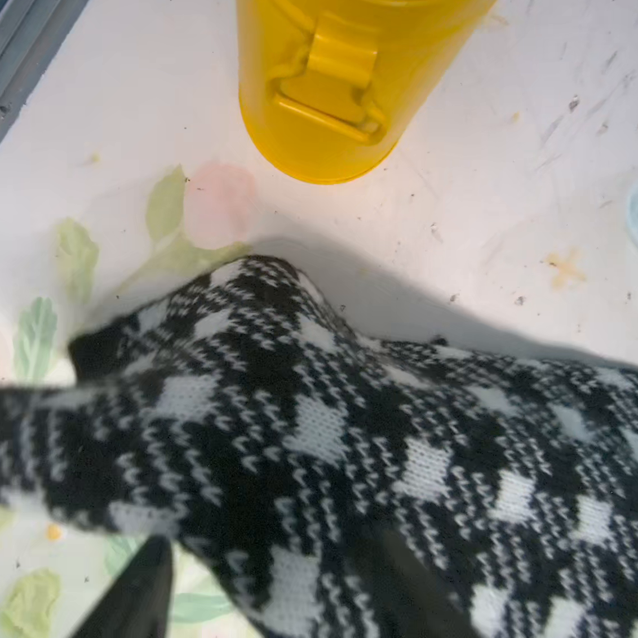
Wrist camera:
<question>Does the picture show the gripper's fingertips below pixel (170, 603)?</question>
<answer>No.</answer>
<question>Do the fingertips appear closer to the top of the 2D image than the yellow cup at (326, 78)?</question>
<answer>No.</answer>
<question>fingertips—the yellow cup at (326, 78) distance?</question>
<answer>About 12.4 cm straight-line.</answer>
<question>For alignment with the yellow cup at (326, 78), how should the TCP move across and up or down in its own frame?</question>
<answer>It's 1.7 cm to the right and 9.8 cm up in the gripper's frame.</answer>
